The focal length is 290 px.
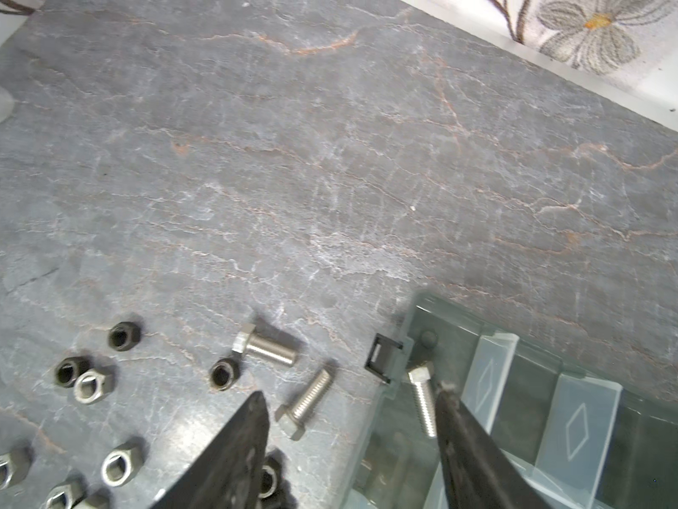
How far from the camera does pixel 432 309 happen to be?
0.779ft

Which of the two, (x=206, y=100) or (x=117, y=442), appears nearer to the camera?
(x=117, y=442)

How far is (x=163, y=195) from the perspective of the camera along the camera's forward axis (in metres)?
0.283

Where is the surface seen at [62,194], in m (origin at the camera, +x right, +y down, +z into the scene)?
(-0.278, -0.056, 0.293)

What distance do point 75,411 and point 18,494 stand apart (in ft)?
0.215

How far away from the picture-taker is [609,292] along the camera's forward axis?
9.12 inches

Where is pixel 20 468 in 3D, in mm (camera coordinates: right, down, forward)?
(-254, 159, 239)

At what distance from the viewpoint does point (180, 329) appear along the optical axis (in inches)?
10.06

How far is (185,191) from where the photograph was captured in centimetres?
28.2

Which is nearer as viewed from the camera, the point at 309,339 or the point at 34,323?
the point at 309,339

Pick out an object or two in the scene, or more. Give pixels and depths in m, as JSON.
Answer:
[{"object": "screw", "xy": [423, 401], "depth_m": 0.211}, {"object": "containers", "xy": [496, 374], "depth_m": 0.179}]

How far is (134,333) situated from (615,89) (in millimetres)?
502

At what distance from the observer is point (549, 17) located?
0.280 metres

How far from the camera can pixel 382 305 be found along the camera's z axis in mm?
244

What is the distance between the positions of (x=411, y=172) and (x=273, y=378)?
20.9cm

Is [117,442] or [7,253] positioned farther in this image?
[7,253]

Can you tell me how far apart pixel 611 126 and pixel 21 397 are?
0.575m

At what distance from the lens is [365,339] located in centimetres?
24.0
